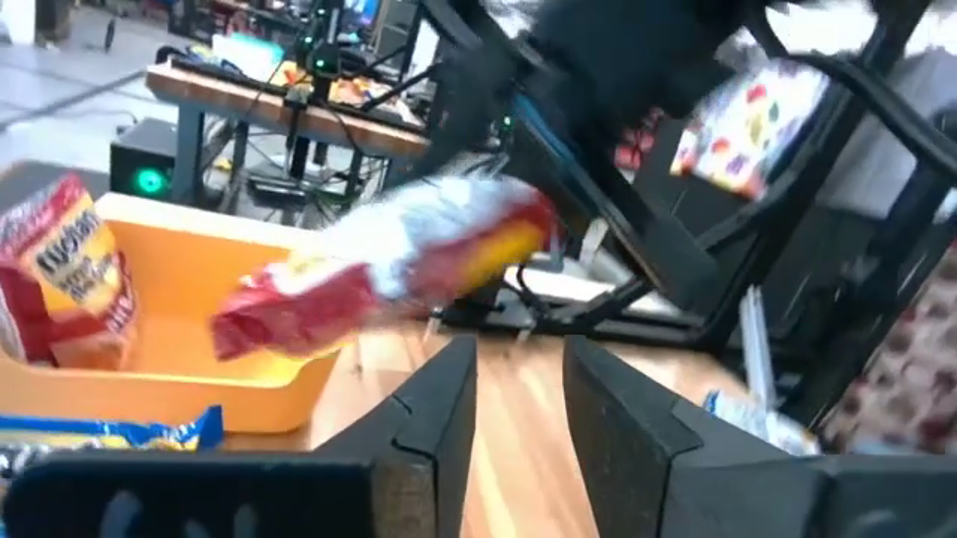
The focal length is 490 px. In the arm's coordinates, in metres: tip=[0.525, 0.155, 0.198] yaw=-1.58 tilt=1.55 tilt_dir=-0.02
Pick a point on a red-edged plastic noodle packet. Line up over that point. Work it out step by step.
Red-edged plastic noodle packet: at (391, 263)
Spot straight below the gripper: below the image
Gap right in the image ≈ -0.037 m
Gap up in the image ≈ 0.038 m
Image right, in the arm's axes = (cos(yaw), sin(yaw)) = (cos(-1.58), sin(-1.58)) = (-0.009, -1.000)
Image up, in the arm's axes = (-sin(yaw), cos(yaw)) = (1.000, -0.009)
Move = gap right · image right + gap up · image up = -0.037 · (-0.009, -1.000) + 0.038 · (1.000, -0.009) = (0.038, 0.037) m
Target = tip + move = (0.525, 0.155) + (0.038, 0.037) = (0.563, 0.192) m
Length of the move = √(0.038² + 0.037²) = 0.053 m
Lined up before moving (within 0.02 m)? 0.053 ≥ 0.02, so no
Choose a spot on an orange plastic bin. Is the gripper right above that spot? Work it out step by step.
Orange plastic bin: at (195, 248)
Spot straight below the gripper: below the image
Gap right in the image ≈ -0.205 m
Gap up in the image ≈ 0.257 m
Image right, in the arm's axes = (cos(yaw), sin(yaw)) = (cos(-1.58), sin(-1.58)) = (-0.009, -1.000)
Image up, in the arm's axes = (-sin(yaw), cos(yaw)) = (1.000, -0.009)
Move = gap right · image right + gap up · image up = -0.205 · (-0.009, -1.000) + 0.257 · (1.000, -0.009) = (0.259, 0.203) m
Target = tip + move = (0.525, 0.155) + (0.259, 0.203) = (0.784, 0.358) m
Length of the move = √(0.259² + 0.203²) = 0.329 m
Lined up (within 0.02 m)? 0.329 ≥ 0.02, so no
